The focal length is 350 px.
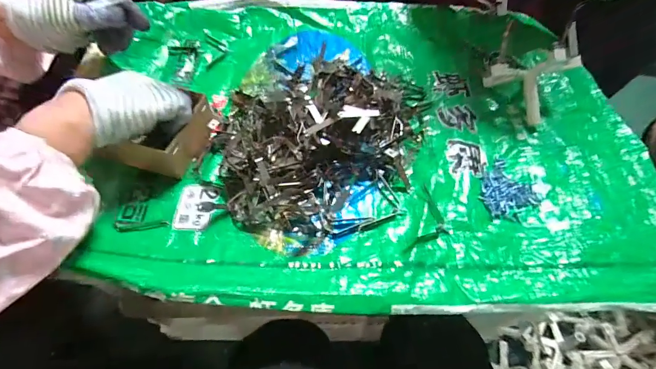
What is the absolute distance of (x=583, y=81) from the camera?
50.6 cm

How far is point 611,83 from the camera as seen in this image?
0.637 meters

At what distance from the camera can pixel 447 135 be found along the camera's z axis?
0.445m

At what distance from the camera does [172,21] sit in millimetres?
540

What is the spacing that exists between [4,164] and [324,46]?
0.418 meters

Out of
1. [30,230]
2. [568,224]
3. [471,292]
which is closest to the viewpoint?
[30,230]

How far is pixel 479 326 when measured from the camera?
2.238ft

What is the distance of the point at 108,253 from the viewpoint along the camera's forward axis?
1.141 feet

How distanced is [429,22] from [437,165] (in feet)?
0.947

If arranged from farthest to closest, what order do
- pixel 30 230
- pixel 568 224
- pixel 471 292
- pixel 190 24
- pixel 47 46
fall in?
pixel 190 24 > pixel 47 46 > pixel 568 224 > pixel 471 292 > pixel 30 230

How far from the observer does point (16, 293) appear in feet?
0.948

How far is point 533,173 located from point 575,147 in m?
0.075

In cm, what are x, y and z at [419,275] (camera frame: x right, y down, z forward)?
(9.1, 9.1, 34.9)

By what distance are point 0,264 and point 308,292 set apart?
0.250 meters

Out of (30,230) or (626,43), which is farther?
(626,43)

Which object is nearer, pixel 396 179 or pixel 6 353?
pixel 396 179

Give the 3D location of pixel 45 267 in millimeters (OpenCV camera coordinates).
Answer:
(-244, 72, 303)

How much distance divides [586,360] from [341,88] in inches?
24.44

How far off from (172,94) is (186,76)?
5.85 inches

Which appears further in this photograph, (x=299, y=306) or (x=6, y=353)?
(x=6, y=353)

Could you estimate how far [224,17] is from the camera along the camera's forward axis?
22.17 inches

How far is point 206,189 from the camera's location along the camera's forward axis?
41.5 cm

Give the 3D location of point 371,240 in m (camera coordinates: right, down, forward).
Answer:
(0.047, 0.060, 0.376)
